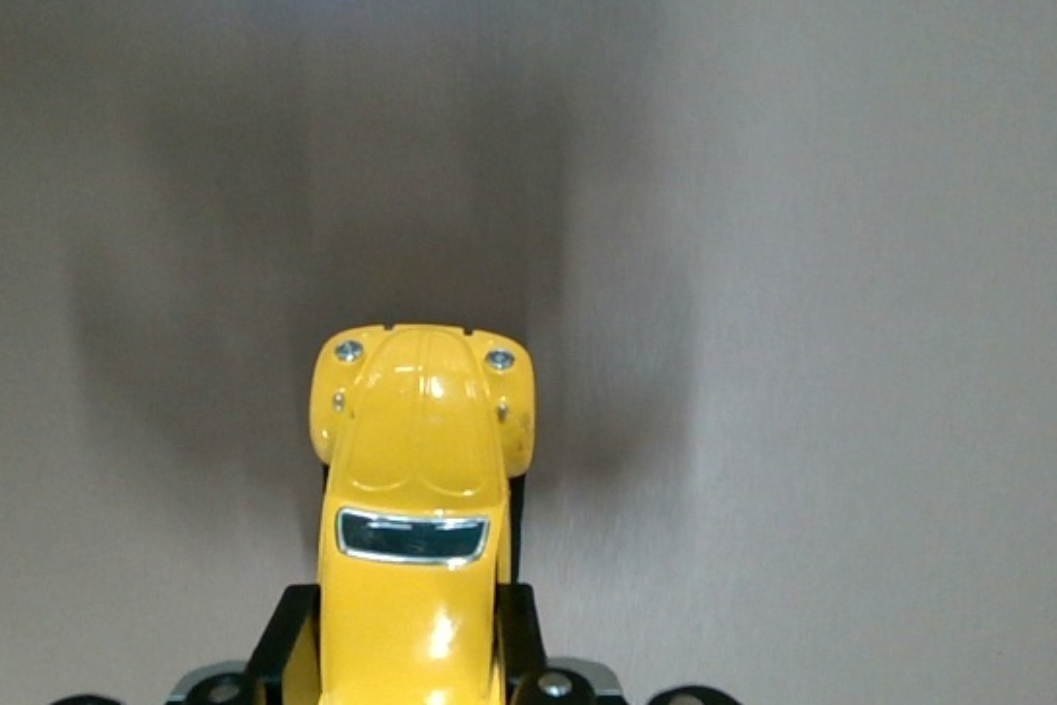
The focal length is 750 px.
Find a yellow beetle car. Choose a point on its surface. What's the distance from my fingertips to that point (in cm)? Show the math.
Where the fingertips would meet: pixel (409, 620), depth ≈ 16.4 cm
Yellow beetle car: pixel (422, 406), depth ≈ 14.2 cm
Ahead = object depth - fingertip depth = 14.2 - 16.4 = -2.2 cm
Right of the fingertips ≈ 0.4 cm
Down from the fingertips ≈ -4.8 cm
Distance = √(ahead² + right² + down²) = √((-2.2)² + 0.4² + (-4.8)²) = 5.3 cm
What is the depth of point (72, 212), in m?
0.160
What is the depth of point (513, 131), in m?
0.151
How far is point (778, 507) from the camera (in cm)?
16.1
